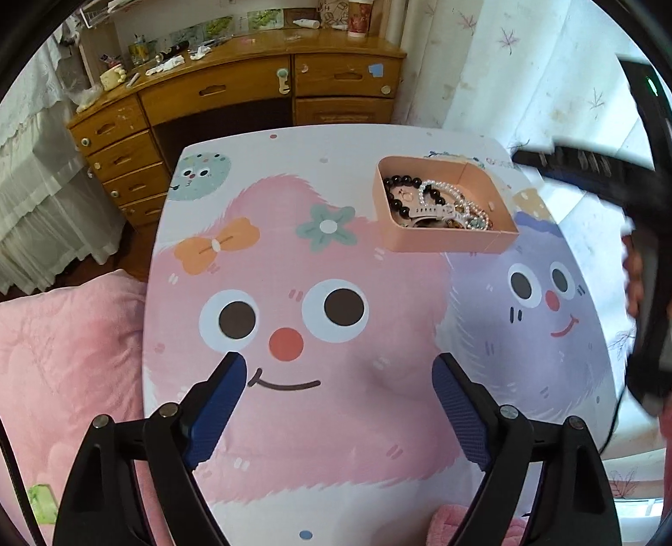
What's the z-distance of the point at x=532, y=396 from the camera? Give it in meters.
Approximately 0.230 m

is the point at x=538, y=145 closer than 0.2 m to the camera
Nope

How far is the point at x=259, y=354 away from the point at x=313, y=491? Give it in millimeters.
Approximately 147 mm

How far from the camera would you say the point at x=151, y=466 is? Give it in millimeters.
Approximately 44 mm

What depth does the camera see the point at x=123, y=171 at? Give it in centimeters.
Approximately 73.0 cm

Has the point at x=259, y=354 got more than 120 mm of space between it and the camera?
Yep

